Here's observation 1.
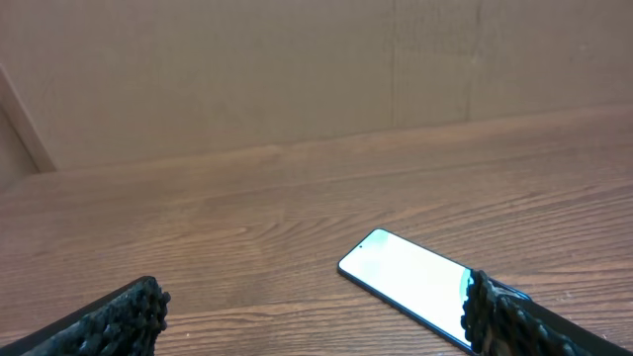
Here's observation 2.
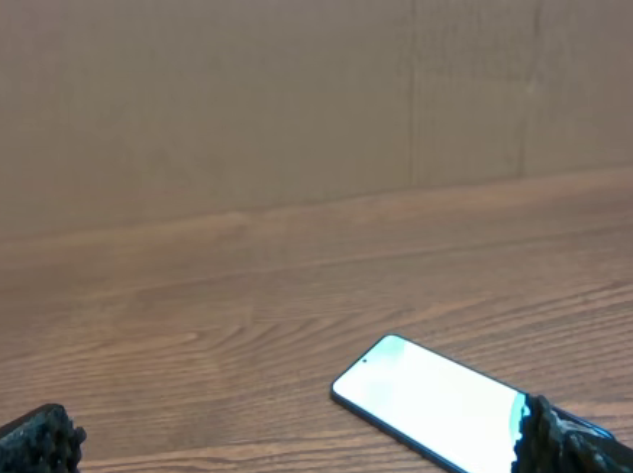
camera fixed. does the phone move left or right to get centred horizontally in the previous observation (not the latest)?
Left.
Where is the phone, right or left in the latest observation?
Right.
